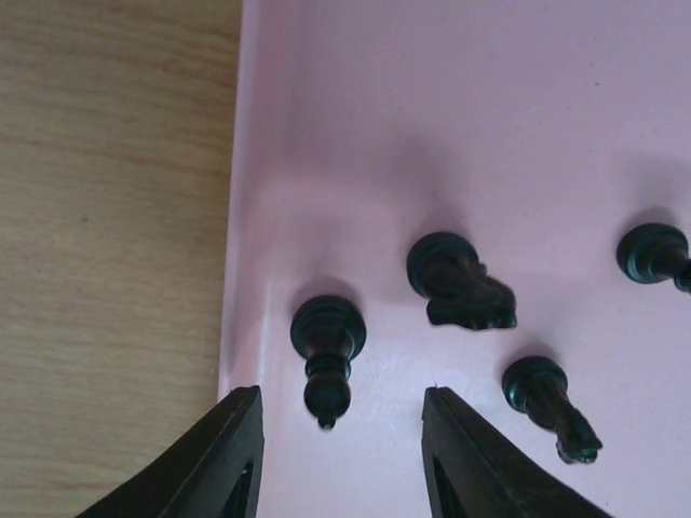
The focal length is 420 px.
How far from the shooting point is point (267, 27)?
0.261ft

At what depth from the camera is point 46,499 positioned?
0.453 feet

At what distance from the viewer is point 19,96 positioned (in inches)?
3.62

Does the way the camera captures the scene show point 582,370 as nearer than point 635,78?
No

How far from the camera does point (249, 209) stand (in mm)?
94

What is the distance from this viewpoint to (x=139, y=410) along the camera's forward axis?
0.126 meters

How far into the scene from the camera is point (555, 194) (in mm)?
101

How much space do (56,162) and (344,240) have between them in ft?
0.229

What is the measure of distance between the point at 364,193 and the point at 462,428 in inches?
2.16

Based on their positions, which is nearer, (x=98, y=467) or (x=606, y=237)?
(x=606, y=237)

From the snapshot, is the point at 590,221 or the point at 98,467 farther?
the point at 98,467

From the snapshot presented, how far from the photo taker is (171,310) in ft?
0.371

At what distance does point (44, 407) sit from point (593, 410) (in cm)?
16.5

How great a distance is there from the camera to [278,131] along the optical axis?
92 millimetres

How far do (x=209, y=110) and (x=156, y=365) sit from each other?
72 millimetres

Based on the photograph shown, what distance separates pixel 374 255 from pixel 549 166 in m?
0.046

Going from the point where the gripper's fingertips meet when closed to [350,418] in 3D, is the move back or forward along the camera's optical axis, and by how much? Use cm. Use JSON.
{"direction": "forward", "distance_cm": 3.0}

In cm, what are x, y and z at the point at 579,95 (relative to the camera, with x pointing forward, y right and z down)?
(9.3, 5.3, -3.7)

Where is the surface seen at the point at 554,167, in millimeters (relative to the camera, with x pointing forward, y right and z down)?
(99, 50, -22)

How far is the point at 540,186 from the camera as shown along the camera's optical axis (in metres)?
0.100

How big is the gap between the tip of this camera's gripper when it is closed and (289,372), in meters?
0.028

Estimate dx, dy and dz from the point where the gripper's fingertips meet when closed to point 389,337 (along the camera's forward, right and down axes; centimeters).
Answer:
(2.0, 1.2, -1.4)

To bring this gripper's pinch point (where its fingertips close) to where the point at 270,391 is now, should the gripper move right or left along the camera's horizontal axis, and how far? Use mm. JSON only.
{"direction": "left", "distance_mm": 21}

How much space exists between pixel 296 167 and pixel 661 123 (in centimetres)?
8.4

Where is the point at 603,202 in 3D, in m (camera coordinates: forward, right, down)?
(0.102, 0.064, -0.014)
